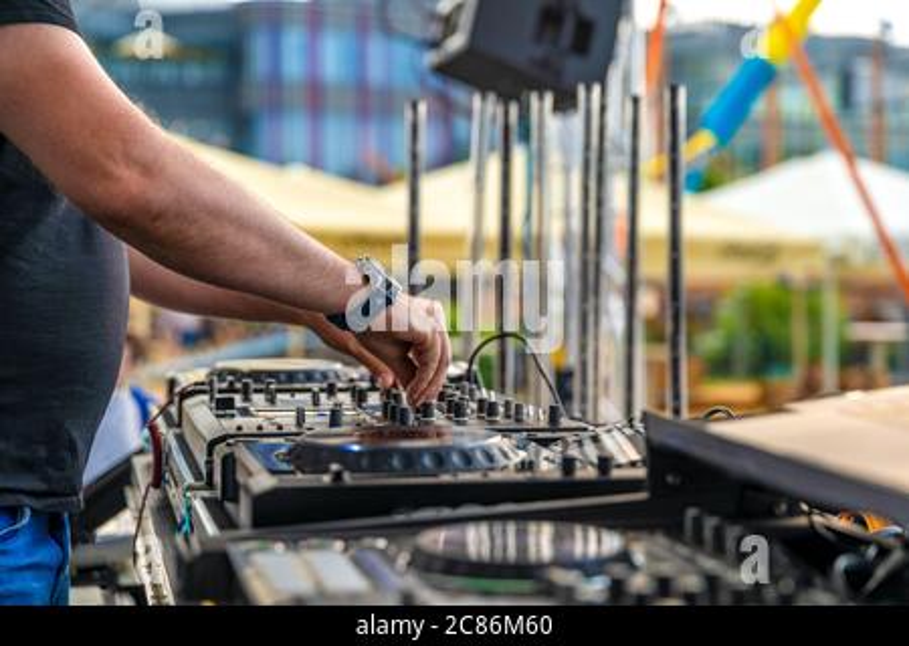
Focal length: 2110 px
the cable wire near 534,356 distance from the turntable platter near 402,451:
0.72 m
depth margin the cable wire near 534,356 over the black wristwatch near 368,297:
0.41 m
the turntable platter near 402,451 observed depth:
1.79 m
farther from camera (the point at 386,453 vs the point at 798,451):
The point at 386,453
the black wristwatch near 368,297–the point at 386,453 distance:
0.31 m
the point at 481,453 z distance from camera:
1.82 m
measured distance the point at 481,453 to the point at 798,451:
0.36 m
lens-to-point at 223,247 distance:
1.95 m
